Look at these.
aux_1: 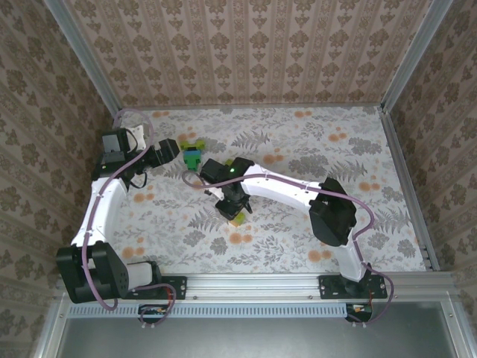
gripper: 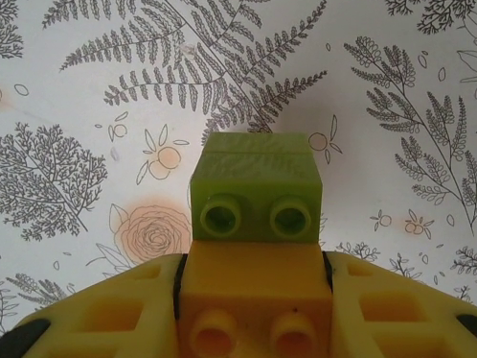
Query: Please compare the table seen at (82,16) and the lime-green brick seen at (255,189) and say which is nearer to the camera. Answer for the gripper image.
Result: The lime-green brick.
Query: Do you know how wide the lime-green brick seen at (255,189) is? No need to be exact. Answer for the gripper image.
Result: Approx. 32 mm.
